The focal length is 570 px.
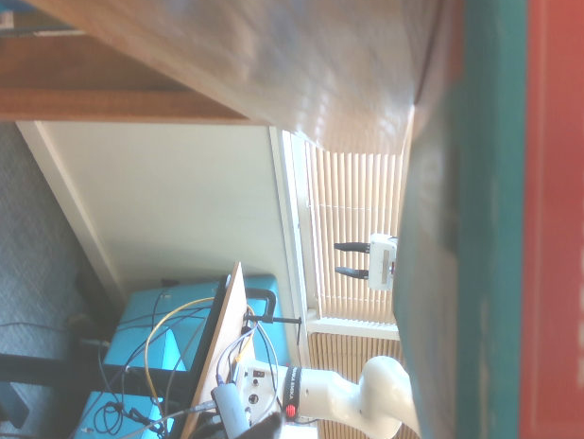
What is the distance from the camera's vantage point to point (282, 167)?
1.785m

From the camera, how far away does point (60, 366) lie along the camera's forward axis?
64.50 inches

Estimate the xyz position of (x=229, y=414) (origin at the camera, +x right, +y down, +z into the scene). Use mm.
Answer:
(-111, 346, 1026)

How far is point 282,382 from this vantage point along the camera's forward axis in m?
1.438

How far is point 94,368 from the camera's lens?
1613 millimetres

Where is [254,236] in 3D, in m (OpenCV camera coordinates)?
(-0.134, 0.059, 2.049)

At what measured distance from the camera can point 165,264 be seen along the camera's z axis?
7.216 feet

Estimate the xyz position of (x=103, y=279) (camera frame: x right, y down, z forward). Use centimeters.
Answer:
(-73.6, 23.4, 225.5)

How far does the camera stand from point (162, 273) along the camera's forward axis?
7.342ft

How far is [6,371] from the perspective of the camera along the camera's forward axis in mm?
1664

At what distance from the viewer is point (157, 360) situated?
190.4cm

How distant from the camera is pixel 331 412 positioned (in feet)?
4.604
